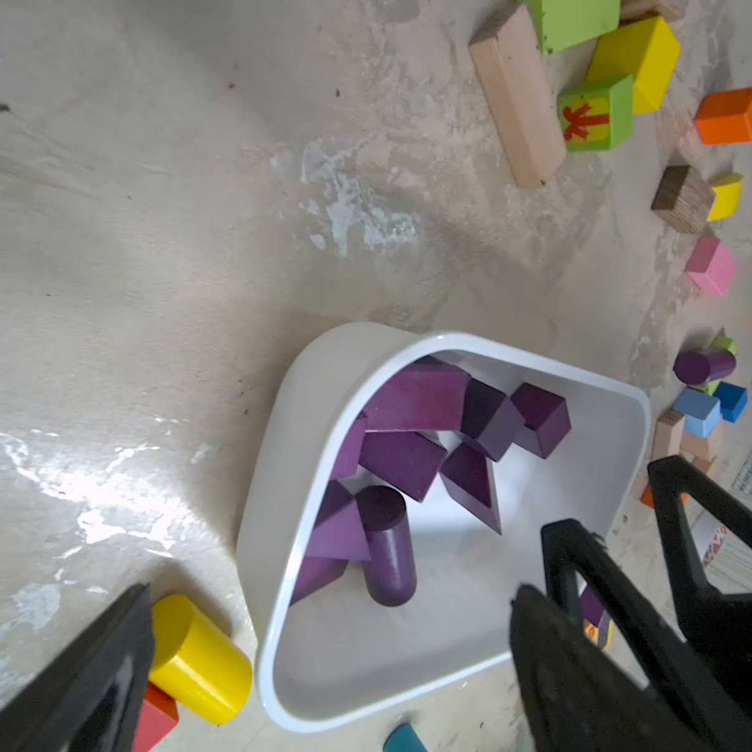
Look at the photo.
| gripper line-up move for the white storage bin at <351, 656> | Right 0.9 cm, down 12.0 cm. |
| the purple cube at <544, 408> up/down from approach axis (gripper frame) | Down 5.3 cm. |
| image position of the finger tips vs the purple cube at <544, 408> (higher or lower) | Lower. |
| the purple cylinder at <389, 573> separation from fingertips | 14.1 cm. |
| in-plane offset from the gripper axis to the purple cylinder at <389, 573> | Right 2.9 cm, down 10.5 cm. |
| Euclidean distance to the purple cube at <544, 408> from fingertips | 21.4 cm. |
